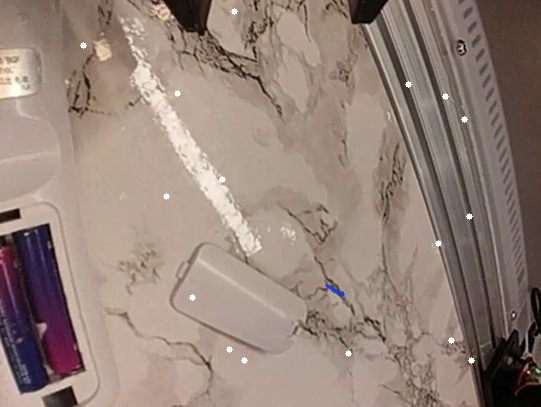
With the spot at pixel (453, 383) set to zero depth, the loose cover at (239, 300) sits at -0.16 meters.
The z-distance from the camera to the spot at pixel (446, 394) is 0.32 meters.
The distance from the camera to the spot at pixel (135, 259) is 0.14 meters.
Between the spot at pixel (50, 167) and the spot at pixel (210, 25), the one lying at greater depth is the spot at pixel (210, 25).
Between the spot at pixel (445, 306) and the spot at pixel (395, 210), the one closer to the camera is the spot at pixel (395, 210).
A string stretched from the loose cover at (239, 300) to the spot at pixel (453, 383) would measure 0.25 meters.
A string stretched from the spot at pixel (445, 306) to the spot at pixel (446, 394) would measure 0.09 meters.
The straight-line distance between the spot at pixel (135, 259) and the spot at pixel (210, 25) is 0.09 meters.
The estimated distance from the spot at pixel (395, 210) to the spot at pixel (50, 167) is 0.18 meters.
